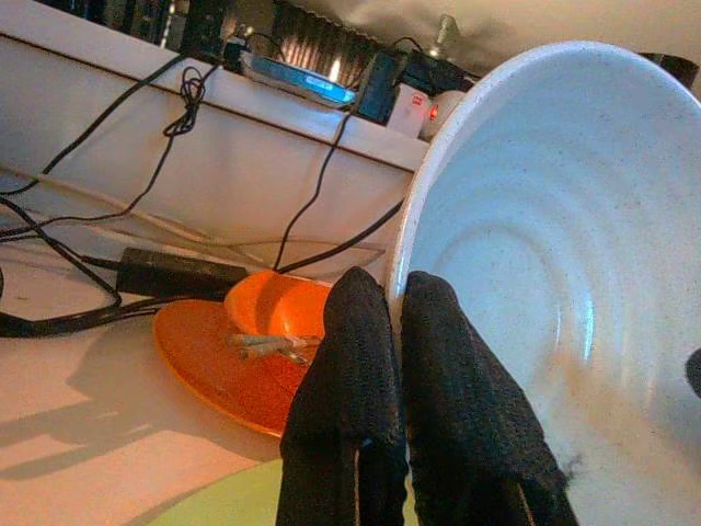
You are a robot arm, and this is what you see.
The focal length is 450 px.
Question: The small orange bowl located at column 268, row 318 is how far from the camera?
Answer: approx. 0.418 metres

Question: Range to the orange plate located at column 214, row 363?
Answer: approx. 0.345 metres

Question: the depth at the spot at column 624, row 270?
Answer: approx. 0.170 metres

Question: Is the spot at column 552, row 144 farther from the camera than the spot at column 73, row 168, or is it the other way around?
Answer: the spot at column 73, row 168

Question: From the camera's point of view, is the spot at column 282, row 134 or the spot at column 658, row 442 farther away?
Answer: the spot at column 282, row 134

